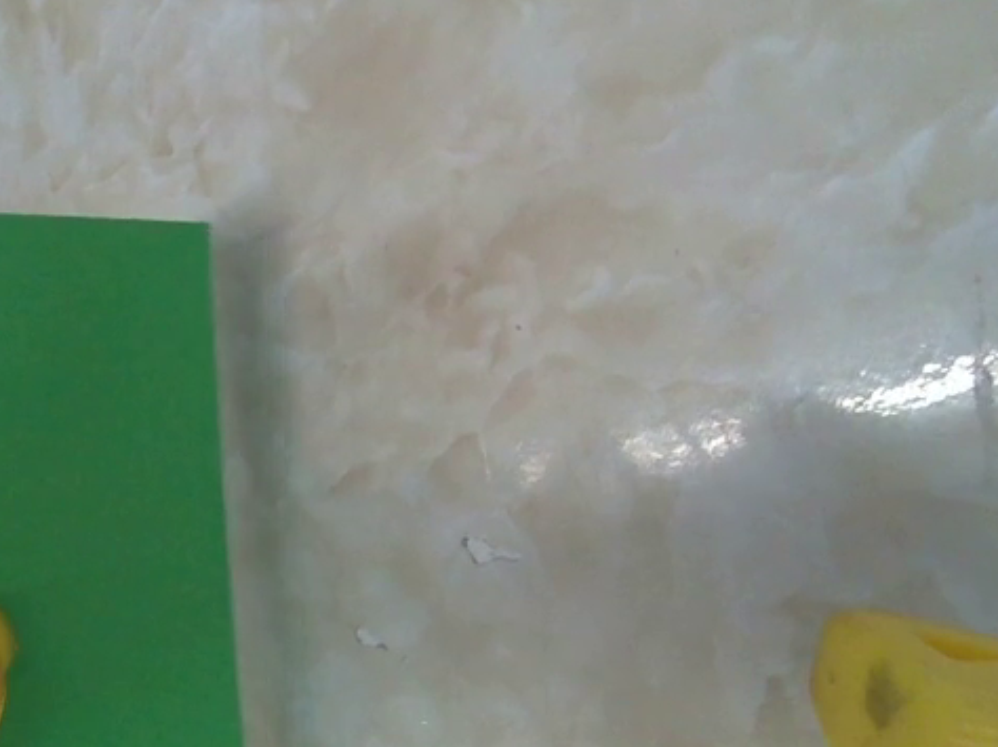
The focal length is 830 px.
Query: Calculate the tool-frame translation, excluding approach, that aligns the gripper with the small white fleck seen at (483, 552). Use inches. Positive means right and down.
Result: (0.8, 2.8)
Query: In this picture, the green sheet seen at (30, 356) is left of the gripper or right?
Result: left
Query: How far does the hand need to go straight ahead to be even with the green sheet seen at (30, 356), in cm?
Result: 9.4
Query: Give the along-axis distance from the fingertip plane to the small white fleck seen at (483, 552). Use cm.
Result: 10.2
